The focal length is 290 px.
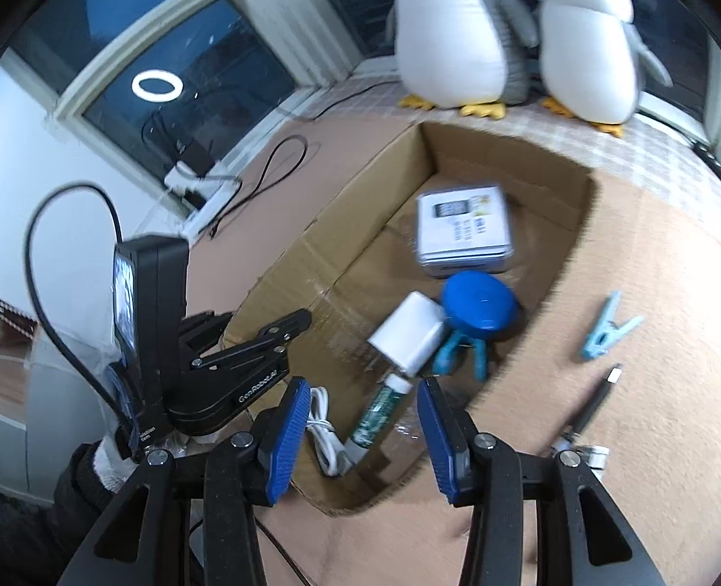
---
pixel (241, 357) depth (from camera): 18.0cm
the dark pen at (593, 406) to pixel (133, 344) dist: 25.8cm
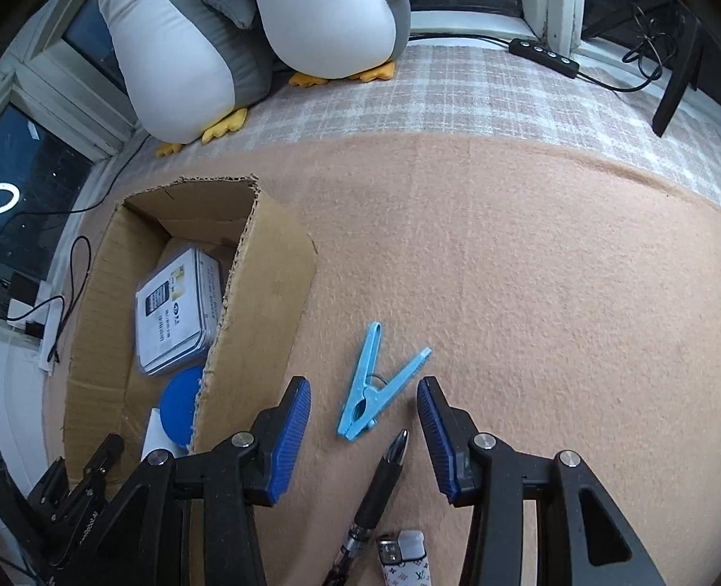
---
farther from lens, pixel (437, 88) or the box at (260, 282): pixel (437, 88)
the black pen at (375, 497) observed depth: 11.3cm
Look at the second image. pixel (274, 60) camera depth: 23.1cm
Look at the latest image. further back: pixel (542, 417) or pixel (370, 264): pixel (370, 264)
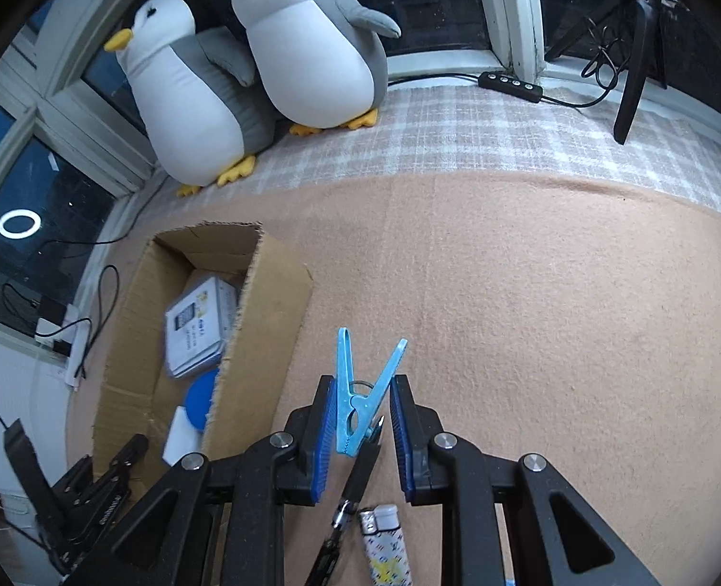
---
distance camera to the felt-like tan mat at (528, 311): 15.1cm
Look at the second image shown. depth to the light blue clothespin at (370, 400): 12.4cm
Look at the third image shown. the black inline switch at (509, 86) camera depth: 21.9cm
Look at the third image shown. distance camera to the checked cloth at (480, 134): 21.6cm
